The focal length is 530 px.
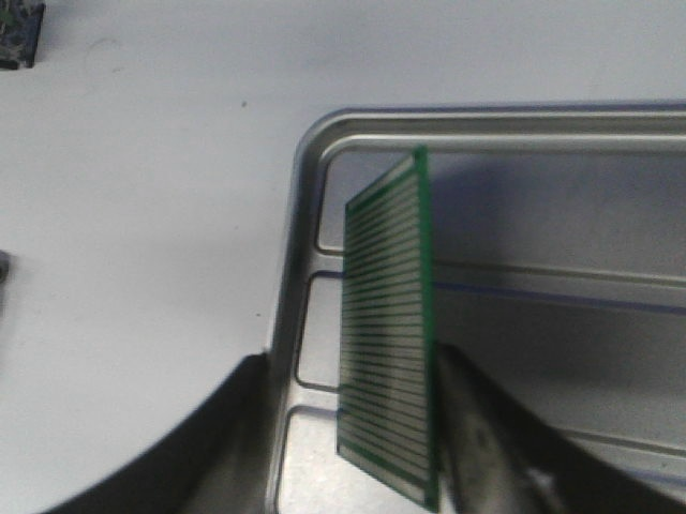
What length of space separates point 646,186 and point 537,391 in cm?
6.8

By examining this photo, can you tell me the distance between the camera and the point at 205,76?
0.215 metres

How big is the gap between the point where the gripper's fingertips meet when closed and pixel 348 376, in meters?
0.045

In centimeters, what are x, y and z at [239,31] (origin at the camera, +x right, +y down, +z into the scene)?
(-4.0, -8.6, 21.4)

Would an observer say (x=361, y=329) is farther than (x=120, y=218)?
No

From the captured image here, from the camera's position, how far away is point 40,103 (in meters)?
0.240

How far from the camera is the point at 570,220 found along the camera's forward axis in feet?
0.525

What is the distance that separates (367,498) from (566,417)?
6.4 cm

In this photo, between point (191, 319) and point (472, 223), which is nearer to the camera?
point (472, 223)

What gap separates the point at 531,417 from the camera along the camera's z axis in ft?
0.275

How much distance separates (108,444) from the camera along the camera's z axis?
0.197 m

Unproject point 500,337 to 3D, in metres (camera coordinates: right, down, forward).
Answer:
(0.048, 0.028, 0.159)

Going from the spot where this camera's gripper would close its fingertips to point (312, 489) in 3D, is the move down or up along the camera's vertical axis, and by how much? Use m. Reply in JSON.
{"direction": "down", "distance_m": 0.046}

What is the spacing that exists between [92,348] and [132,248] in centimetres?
4.1

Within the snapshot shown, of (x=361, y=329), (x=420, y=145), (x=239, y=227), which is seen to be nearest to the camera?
(x=361, y=329)

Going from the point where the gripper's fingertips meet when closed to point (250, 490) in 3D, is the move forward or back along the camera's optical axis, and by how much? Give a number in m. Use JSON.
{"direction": "back", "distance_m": 0.023}

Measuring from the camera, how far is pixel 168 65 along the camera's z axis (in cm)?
22.2

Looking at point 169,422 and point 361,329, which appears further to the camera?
point 169,422

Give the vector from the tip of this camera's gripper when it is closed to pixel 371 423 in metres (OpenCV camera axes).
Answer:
(0.005, 0.015, 0.023)

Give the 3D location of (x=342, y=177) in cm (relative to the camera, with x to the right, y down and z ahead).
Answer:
(0.1, -2.4, 18.4)

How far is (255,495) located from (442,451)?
0.121ft

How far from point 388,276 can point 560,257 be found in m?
0.057

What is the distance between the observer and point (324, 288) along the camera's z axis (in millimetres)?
179

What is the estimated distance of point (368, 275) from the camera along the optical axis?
0.502 ft

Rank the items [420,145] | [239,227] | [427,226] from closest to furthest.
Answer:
1. [427,226]
2. [420,145]
3. [239,227]

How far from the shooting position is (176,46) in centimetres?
22.2

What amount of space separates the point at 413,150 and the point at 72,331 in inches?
5.92
